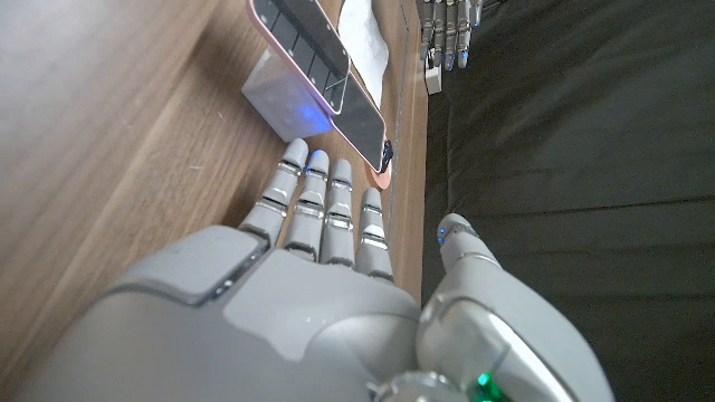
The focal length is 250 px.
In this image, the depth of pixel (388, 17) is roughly 52.9 cm.
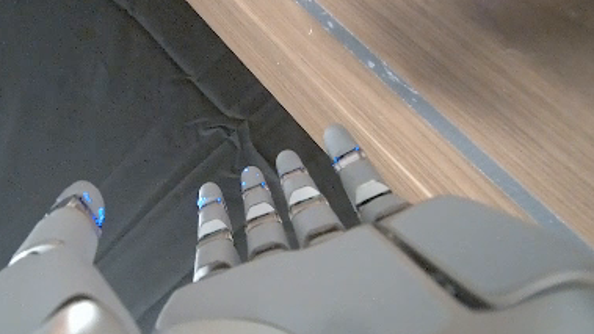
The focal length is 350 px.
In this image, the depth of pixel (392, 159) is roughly 32.3 cm.
